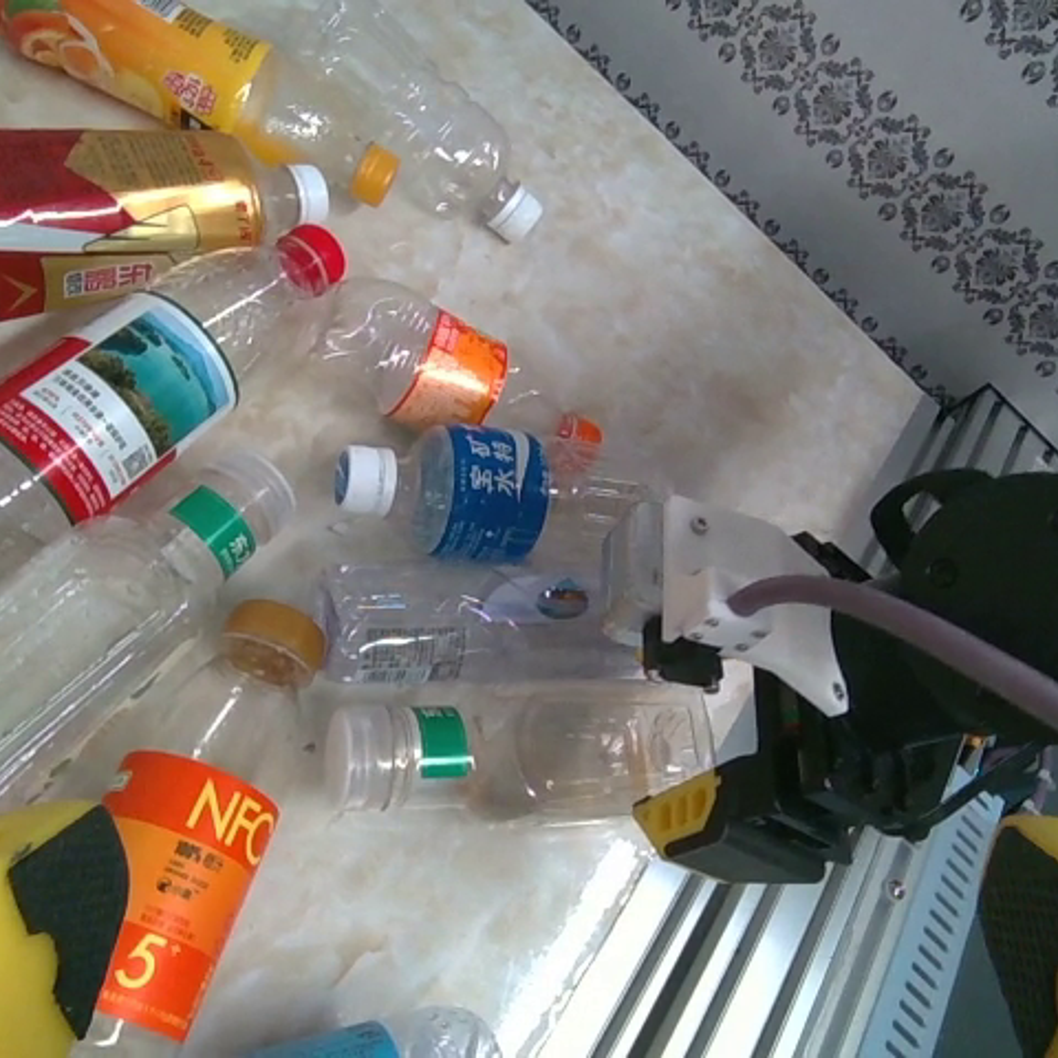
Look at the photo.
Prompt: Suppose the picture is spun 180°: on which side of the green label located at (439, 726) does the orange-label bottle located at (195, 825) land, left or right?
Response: right

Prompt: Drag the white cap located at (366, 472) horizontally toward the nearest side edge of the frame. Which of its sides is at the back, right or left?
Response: right

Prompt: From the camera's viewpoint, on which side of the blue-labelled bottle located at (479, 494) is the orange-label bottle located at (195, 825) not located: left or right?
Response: right

